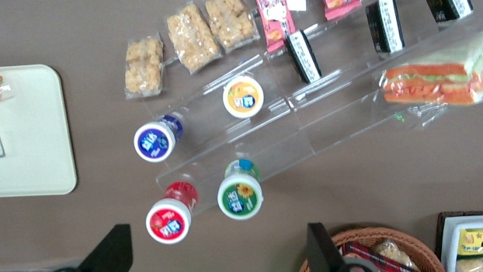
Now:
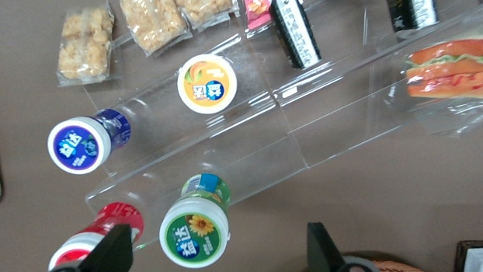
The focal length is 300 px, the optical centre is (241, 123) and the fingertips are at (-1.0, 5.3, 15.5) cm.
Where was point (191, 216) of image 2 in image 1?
[238, 184]
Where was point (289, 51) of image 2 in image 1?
[299, 71]
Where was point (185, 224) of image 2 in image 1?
[235, 189]
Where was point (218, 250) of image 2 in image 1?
[256, 207]
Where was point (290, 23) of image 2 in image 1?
[299, 52]
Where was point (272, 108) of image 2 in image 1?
[287, 112]
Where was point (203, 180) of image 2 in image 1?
[241, 163]
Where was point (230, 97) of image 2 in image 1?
[259, 106]
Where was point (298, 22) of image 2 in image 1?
[305, 51]
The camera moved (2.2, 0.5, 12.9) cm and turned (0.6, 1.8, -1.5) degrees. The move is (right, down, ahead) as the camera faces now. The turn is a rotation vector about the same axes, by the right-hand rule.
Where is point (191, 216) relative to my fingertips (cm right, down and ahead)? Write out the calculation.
Same point in image 1: (238, 184)
Lens distortion: small
Corrected for the turn = (238, 184) rotated by (-0.6, -1.8, 1.5) degrees = (227, 187)
Disparity in x = 227 - 191 = 36 px
Pixels from centre = 227 - 241 = -14 px
Depth = (focal length · move right - pixels from centre · move ahead) / disparity = (300 · 2.2 - (-14) · 12.9) / 36 = (660 - (-180.6)) / 36 = 840.6 / 36 = 23.4 cm
Right of the camera = (x - centre x) · depth / focal length = (191 - 241) · 23.4 / 300 = -3.9 cm
Down from the camera = (y - centre y) · depth / focal length = (216 - 123) · 23.4 / 300 = 7.3 cm
From the fingertips = (right, down, depth) - fingertips = (-3.9, 7.3, 23.4) - (-1.0, 5.3, 15.5) = (-2.9, 2.0, 7.9) cm
Between the fingers? no
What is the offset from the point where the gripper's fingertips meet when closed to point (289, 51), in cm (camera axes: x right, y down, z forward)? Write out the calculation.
Same point in image 1: (299, 71)
Lens distortion: small
Corrected for the turn = (299, 71) rotated by (-0.6, -1.8, 1.5) degrees = (290, 76)
Disparity in y = 76 - 51 = 25 px
Pixels from centre = 76 - 123 = -47 px
Depth = (focal length · move down - pixels from centre · move ahead) / disparity = (300 · 0.5 - (-47) · 12.9) / 25 = (150 - (-606.3)) / 25 = 756.3 / 25 = 30.3 cm
Right of the camera = (x - centre x) · depth / focal length = (289 - 241) · 30.3 / 300 = 4.8 cm
Down from the camera = (y - centre y) · depth / focal length = (51 - 123) · 30.3 / 300 = -7.3 cm
From the fingertips = (right, down, depth) - fingertips = (4.8, -7.3, 30.3) - (-1.0, 5.3, 15.5) = (5.8, -12.6, 14.8) cm
Between the fingers? no
